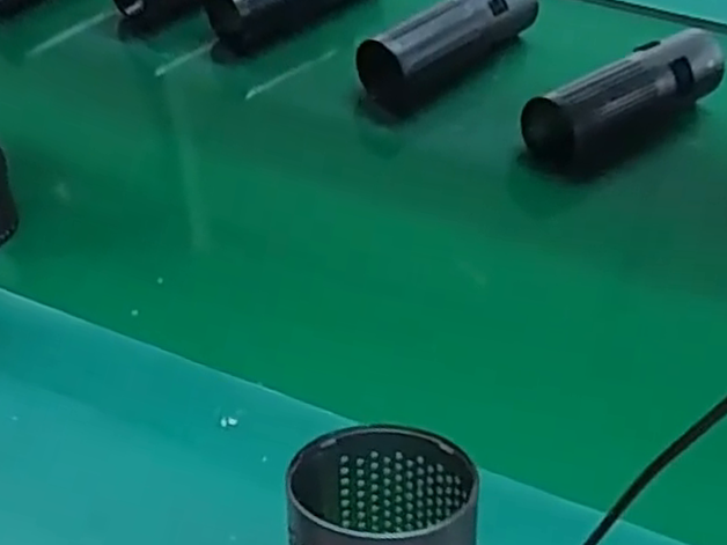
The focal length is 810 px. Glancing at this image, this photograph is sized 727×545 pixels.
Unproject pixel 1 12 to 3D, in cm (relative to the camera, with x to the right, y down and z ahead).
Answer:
(-32.6, -23.4, 72.4)

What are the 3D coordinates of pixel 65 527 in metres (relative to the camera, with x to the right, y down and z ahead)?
(-0.153, 0.131, 0.408)

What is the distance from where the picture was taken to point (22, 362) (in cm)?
45.5

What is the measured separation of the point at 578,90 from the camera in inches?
23.47

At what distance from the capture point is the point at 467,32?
0.66m

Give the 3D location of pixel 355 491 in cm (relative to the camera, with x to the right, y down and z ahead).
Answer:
(-0.3, 7.1, 26.0)

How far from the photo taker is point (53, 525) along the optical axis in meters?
0.41

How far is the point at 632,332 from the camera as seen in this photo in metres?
0.68

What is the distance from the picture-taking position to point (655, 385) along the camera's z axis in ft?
2.24

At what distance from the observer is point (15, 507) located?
411mm

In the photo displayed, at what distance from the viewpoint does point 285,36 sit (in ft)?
2.32

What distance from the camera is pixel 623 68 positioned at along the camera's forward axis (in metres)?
0.62

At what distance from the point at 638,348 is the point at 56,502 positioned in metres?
0.48
